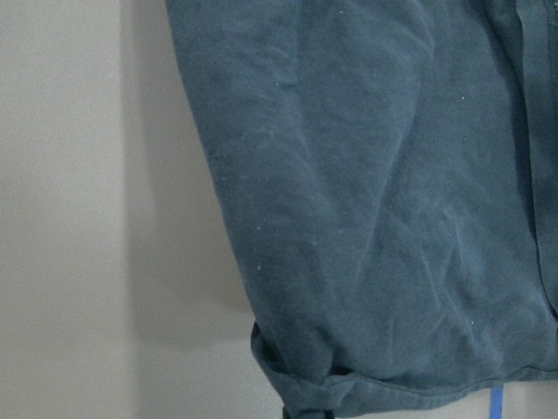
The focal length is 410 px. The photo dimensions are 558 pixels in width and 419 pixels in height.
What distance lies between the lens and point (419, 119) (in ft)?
0.843

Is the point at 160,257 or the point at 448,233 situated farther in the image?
the point at 448,233

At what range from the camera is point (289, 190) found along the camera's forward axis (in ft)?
0.573

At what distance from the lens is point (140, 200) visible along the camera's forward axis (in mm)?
208

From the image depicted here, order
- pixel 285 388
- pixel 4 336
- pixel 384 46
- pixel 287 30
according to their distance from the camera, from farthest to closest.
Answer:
pixel 384 46 > pixel 287 30 > pixel 4 336 > pixel 285 388

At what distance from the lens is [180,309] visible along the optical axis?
0.210 meters

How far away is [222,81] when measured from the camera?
18.8 cm

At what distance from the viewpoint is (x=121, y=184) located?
20.7cm

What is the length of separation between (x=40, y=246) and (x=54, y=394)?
0.070 meters

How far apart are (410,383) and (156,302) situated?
0.139 meters

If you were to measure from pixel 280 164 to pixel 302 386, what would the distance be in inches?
3.55

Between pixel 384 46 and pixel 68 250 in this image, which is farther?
pixel 384 46

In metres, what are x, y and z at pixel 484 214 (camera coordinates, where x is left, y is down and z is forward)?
(-0.136, 0.002, 0.269)

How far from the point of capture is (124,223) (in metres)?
0.205

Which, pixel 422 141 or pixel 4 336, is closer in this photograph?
pixel 4 336

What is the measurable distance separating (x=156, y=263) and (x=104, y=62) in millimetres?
107

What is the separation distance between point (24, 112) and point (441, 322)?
0.240 m

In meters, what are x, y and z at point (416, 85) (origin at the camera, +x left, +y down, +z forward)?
(-0.086, -0.079, 0.253)

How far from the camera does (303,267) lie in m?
0.167

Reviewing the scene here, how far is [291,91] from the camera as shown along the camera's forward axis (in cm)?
20.8

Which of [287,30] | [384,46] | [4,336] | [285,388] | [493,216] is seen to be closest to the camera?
[285,388]

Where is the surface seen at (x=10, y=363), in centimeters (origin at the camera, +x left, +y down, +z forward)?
(12.5, 7.0, 18.7)

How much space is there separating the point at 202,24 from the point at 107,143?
7.6cm
